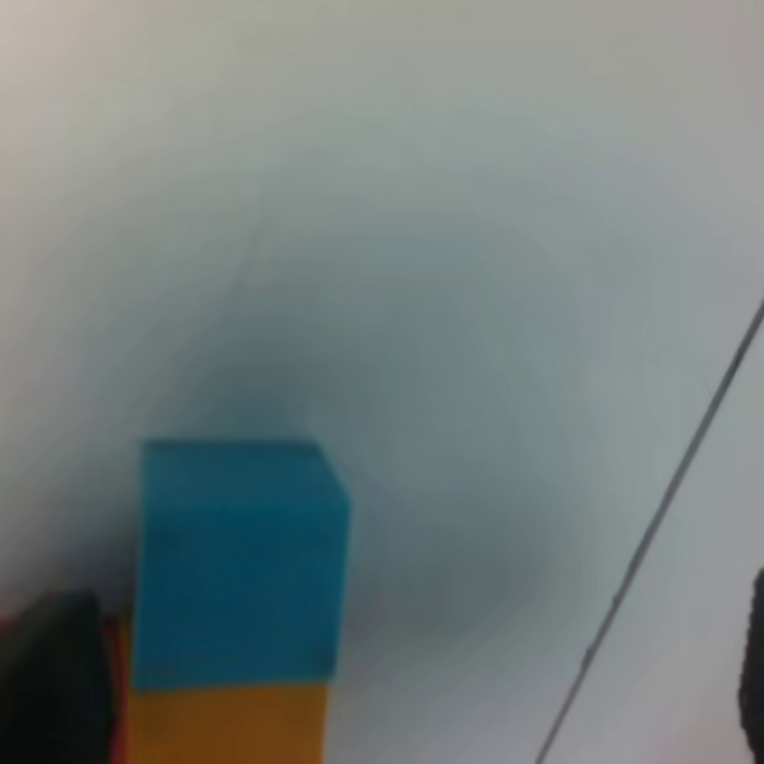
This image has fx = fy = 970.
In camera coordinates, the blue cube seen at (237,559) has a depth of 17.2 cm.
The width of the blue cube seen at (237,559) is 3.6 cm.
